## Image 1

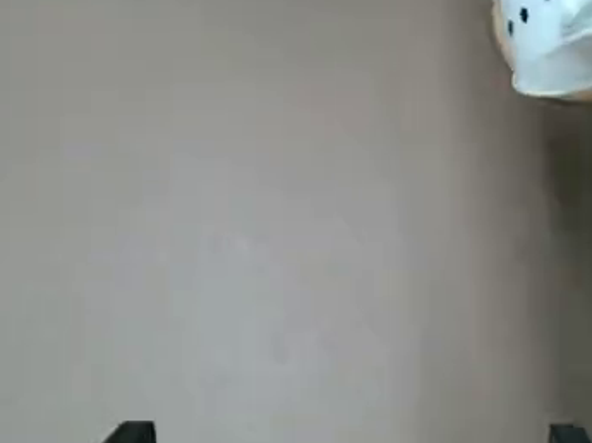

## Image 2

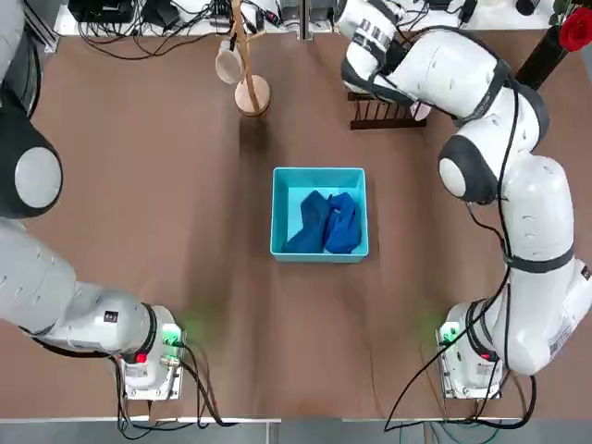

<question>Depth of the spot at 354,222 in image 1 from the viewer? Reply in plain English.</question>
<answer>About 60.1 centimeters.</answer>
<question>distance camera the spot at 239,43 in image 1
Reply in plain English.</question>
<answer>About 59.3 centimeters from the camera.</answer>
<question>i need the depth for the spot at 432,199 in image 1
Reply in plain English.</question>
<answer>The spot at 432,199 in image 1 sits about 58.9 centimeters away.</answer>
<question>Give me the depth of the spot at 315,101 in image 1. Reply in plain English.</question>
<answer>59.2 centimeters, roughly.</answer>
